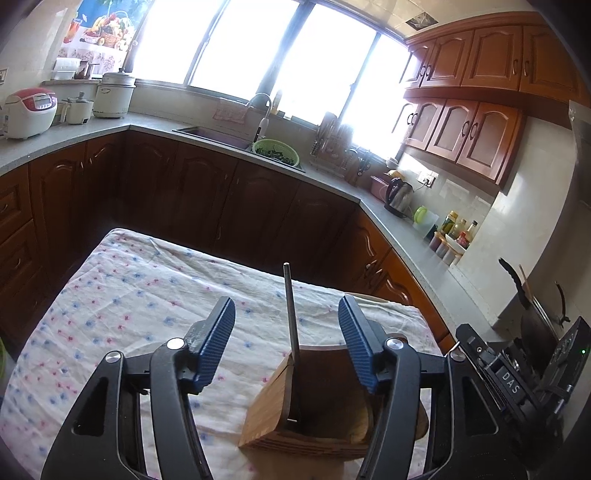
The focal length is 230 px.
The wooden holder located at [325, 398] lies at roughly 17.3 cm from the camera.
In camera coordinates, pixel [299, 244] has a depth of 139.0 cm.
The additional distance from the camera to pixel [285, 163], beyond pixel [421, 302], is 58.4 cm.
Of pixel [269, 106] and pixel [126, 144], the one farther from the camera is pixel [269, 106].
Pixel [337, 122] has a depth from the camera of 142.7 cm.
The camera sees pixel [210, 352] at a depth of 8.0 cm.
